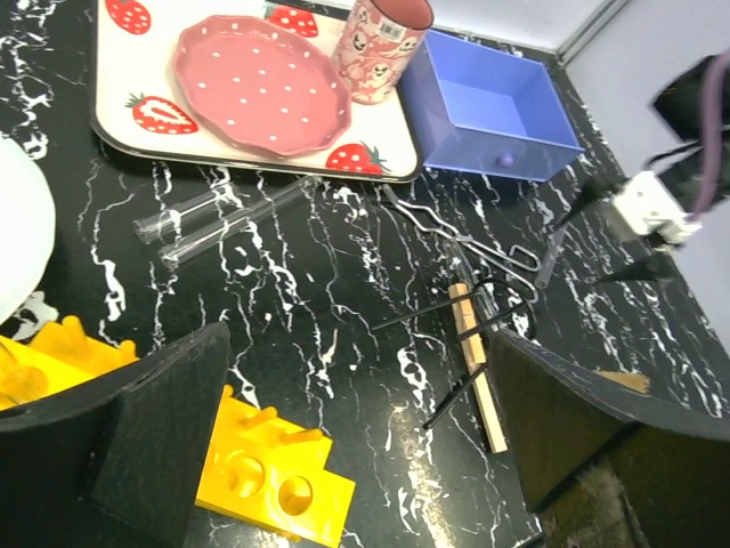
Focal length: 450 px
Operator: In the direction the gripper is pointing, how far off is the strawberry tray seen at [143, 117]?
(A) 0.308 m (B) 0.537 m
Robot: (A) 0.308 m
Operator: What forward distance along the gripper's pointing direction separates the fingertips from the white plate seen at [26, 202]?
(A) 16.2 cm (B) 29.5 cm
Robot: (A) 16.2 cm
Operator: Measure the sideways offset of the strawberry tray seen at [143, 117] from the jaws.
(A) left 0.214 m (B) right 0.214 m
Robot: (A) left 0.214 m
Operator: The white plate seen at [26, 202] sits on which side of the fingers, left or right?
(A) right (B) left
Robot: (B) left
